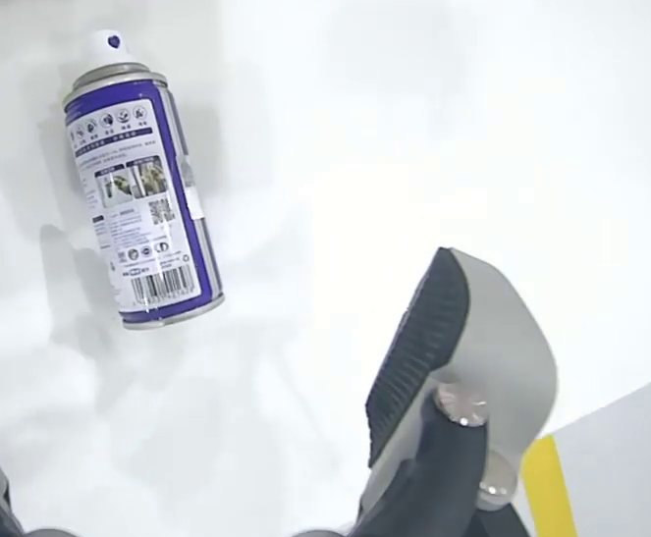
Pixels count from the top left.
Is the distance from the camera to the spot at (x=298, y=136) smaller than the distance from the camera to the blue-and-white spray can seen at (x=141, y=197)? (Y/N) Answer: N
the depth at the spot at (x=131, y=353)? Give it in inches. Answer in a sentence. Answer: The camera's distance to the spot at (x=131, y=353) comes out to 8.1 inches.
how far away is the spot at (x=41, y=21) from the camera in this shot
Give it in inches. Answer in a sentence. Answer: From the viewpoint of this photo, the spot at (x=41, y=21) is 6.9 inches away.
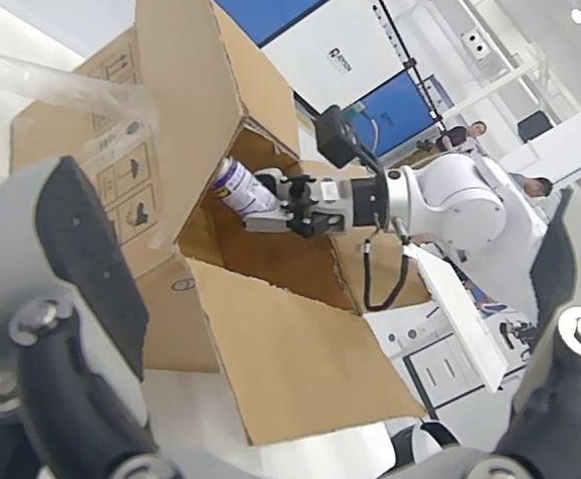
Is the distance from the camera to the spot at (x=385, y=83) smaller than the distance from the camera to the box seen at (x=283, y=338)? (Y/N) Answer: N
the depth at the spot at (x=543, y=49)? Give it in inches. Answer in a sentence. Answer: The camera's distance to the spot at (x=543, y=49) comes out to 249.2 inches.
how far away is the spot at (x=282, y=82) from the camera in this shot
Give it in inches. Answer in a sentence. Answer: From the viewpoint of this photo, the spot at (x=282, y=82) is 26.4 inches away.
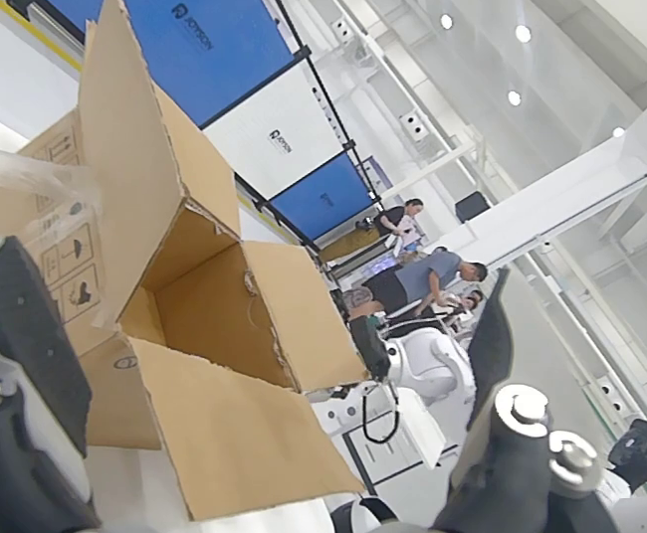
Is the distance from the camera to the spot at (x=221, y=31) smaller than the distance from the camera to the box seen at (x=192, y=293)? (Y/N) Answer: N
the depth at the spot at (x=542, y=70)? Give it in inches. Answer in a sentence. Answer: The camera's distance to the spot at (x=542, y=70) comes out to 244.6 inches.
how far away is the spot at (x=255, y=496) from the camera in this shot
Give it in inches. Answer in a sentence. Answer: From the viewpoint of this photo, the spot at (x=255, y=496) is 11.6 inches away.
